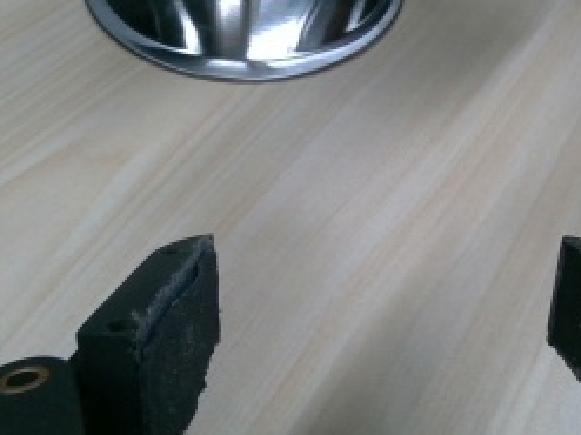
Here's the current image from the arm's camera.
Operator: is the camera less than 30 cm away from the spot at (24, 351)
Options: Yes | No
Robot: Yes
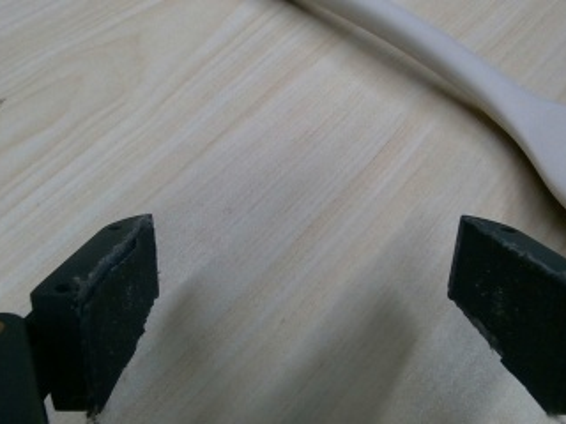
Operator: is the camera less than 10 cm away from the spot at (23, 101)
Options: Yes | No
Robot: No
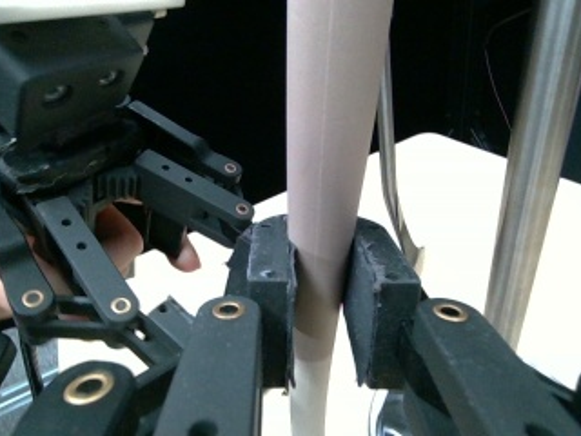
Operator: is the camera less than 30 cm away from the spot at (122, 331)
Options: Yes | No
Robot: Yes
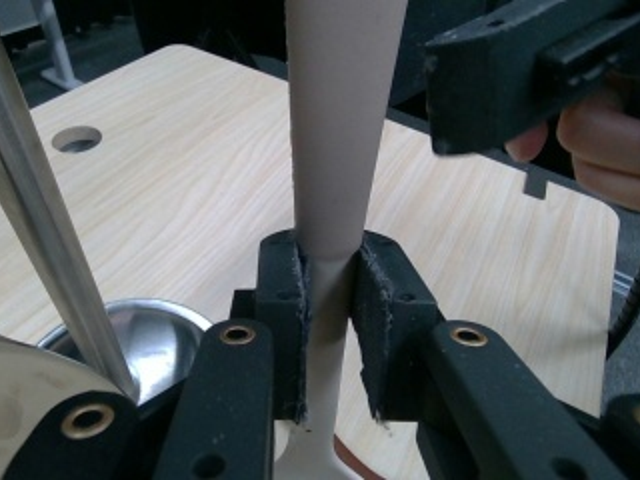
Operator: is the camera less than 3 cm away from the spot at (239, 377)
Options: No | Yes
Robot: No
